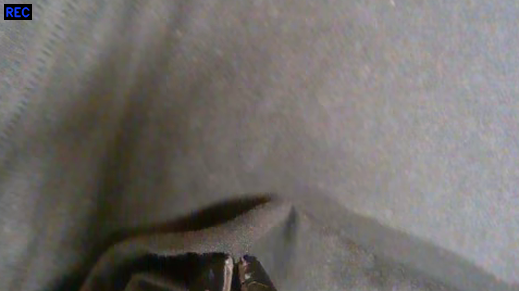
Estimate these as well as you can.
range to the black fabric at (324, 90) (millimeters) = 141
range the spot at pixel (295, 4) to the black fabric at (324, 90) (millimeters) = 35
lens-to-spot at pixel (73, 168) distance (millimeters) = 131
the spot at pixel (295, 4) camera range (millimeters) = 136
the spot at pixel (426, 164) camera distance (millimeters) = 153
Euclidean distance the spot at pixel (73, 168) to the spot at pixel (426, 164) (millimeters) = 143
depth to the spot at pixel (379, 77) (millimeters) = 146
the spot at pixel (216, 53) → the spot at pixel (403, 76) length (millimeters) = 77
